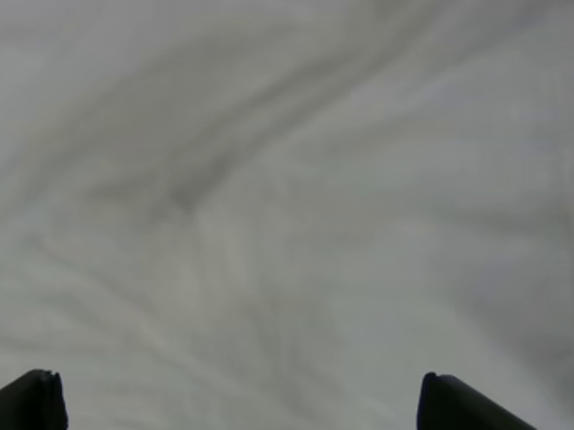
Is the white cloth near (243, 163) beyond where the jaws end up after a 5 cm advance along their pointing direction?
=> yep
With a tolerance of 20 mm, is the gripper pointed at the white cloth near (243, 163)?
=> yep
